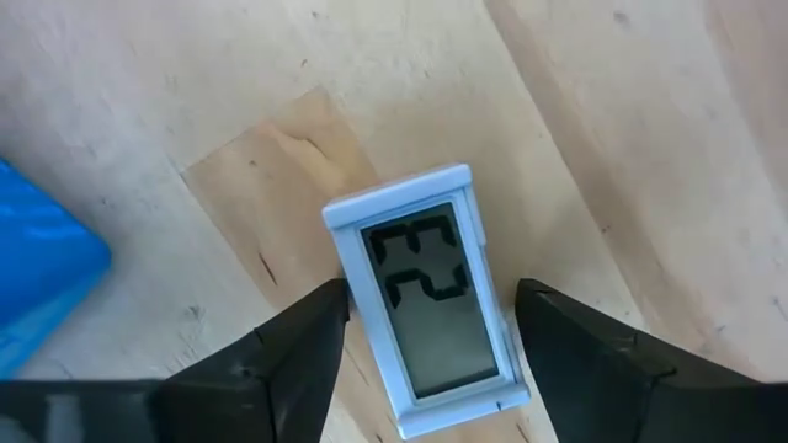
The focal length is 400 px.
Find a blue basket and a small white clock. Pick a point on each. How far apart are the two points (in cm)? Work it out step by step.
Blue basket: pixel (53, 252), depth ≈ 8.6 cm
Small white clock: pixel (406, 229), depth ≈ 9.4 cm
Offset in the image plane ≈ 7.8 cm
Depth offset = 9.4 − 8.6 = 0.8 cm
Straight-line distance = √(offset in the image plane² + depth offset²) = √(7.8² + 0.8²) = 7.8 cm
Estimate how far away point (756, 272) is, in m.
0.115
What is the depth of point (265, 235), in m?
0.105
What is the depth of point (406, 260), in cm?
9.6
